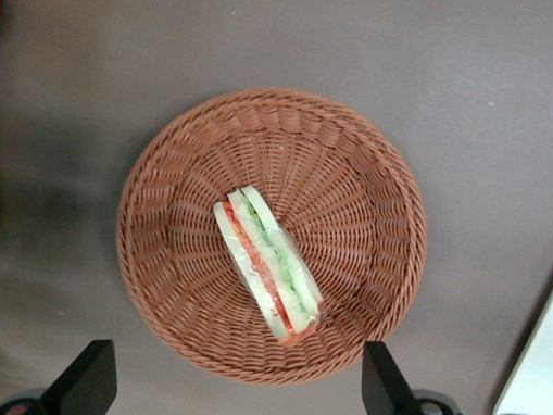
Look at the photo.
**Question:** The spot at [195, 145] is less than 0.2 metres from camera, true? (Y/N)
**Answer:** N

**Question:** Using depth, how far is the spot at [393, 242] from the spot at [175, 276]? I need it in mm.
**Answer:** 234 millimetres

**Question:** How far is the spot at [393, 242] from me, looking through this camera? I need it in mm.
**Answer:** 418 millimetres

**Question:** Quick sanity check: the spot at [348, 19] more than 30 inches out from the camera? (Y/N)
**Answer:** N

